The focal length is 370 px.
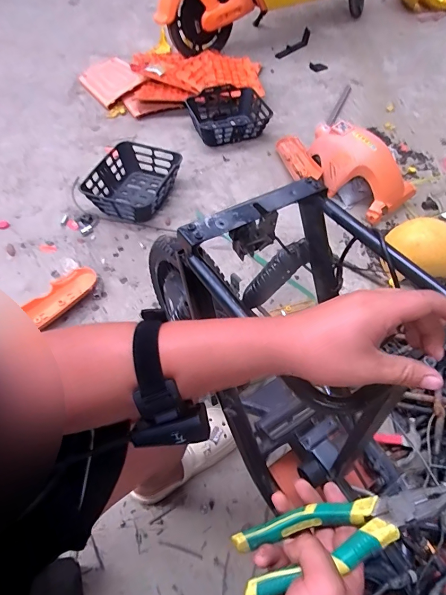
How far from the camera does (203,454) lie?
0.784 m

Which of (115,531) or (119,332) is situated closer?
(119,332)

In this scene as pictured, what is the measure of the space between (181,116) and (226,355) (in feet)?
5.146

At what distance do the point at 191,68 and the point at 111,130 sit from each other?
1.585 ft

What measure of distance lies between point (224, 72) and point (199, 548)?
1855 millimetres

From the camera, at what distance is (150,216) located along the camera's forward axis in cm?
126.1

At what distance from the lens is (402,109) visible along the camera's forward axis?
1720 mm

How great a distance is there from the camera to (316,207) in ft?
1.603

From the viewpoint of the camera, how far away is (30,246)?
3.884 feet

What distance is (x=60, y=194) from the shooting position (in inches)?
51.61

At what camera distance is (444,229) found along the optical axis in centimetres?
102.9

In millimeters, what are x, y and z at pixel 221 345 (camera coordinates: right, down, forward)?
(-1, 39, 297)

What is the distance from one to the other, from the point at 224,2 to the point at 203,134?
0.936m

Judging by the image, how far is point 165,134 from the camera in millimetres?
1555

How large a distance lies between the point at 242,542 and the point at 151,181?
1.289 meters

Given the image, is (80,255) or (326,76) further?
(326,76)

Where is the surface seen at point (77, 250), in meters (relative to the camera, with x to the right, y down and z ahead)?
(-0.464, -0.151, 1.174)

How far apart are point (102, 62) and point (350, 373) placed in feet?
7.242

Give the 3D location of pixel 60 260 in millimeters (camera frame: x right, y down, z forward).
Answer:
(-511, -116, 1161)

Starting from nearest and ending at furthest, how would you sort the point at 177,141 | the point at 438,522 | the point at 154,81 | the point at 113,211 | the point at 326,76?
1. the point at 438,522
2. the point at 113,211
3. the point at 177,141
4. the point at 154,81
5. the point at 326,76

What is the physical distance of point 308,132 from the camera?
1630mm

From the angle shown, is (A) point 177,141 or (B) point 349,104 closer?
(A) point 177,141

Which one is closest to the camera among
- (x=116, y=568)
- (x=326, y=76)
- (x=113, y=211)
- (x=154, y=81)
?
(x=116, y=568)
